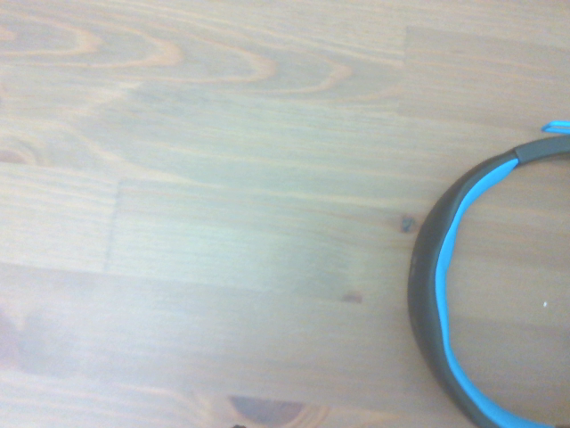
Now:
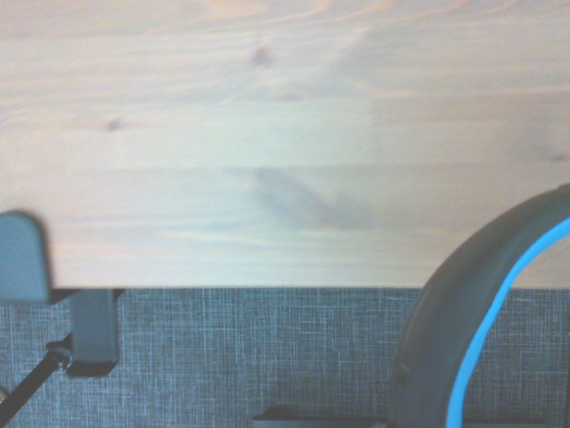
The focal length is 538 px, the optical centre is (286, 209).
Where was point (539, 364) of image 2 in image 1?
out of view
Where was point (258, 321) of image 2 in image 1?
out of view
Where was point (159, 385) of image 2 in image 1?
out of view
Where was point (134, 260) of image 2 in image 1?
out of view
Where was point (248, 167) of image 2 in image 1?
out of view
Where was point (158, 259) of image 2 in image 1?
out of view
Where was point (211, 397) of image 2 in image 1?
out of view
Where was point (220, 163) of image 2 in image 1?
out of view
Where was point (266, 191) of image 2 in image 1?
out of view
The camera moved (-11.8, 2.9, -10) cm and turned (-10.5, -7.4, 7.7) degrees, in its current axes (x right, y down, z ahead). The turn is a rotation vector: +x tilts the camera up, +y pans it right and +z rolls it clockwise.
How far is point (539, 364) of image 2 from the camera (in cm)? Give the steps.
Same point in image 1: out of view, so can't triangulate
Depth by eye ≈ 116.2 cm
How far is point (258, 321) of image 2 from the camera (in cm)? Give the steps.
Same point in image 1: out of view, so can't triangulate
Depth by eye ≈ 119.9 cm
